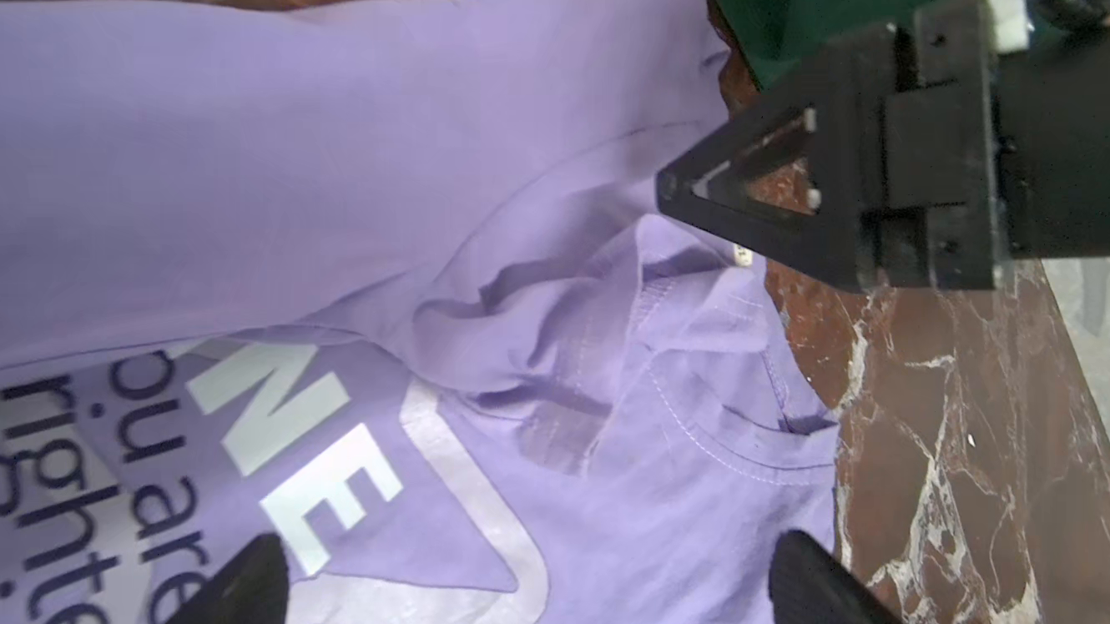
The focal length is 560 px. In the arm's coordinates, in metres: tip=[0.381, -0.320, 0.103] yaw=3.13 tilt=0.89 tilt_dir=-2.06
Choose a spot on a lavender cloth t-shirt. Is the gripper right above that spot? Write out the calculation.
Lavender cloth t-shirt: pixel (520, 427)
Going straight down, the gripper lands at: (382, 514)
Gap right in the picture ≈ 0.044 m
Gap up in the picture ≈ 0.024 m
Picture right, in the arm's axes = (cos(yaw), sin(yaw)) = (cos(3.13), sin(3.13)) = (-1.000, 0.012)
Picture up, in the arm's axes = (-sin(yaw), cos(yaw)) = (-0.012, -1.000)
Move = gap right × picture right + gap up × picture up = 0.044 × (-1.000, 0.012) + 0.024 × (-0.012, -1.000) = (-0.044, -0.023) m
New position = tip + move = (0.381, -0.320) + (-0.044, -0.023) = (0.337, -0.343) m
Distance to move = √((-0.044)² + (-0.023)²) = 0.050 m
Lined up (within 0.02 m)? 0.050 ≥ 0.02, so no
